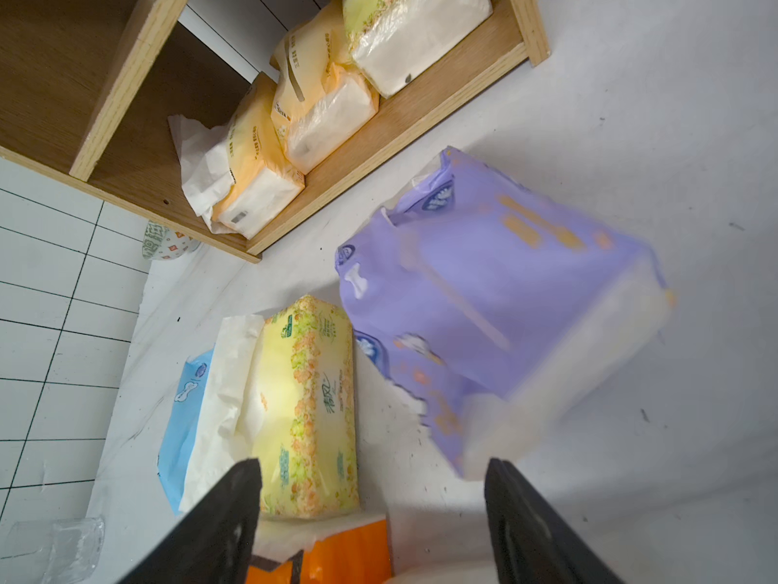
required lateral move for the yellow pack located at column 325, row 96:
left
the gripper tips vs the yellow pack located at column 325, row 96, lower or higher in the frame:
lower
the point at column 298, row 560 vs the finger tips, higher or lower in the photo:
lower
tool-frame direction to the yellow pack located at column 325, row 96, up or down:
up
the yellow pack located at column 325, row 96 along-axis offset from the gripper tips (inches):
9
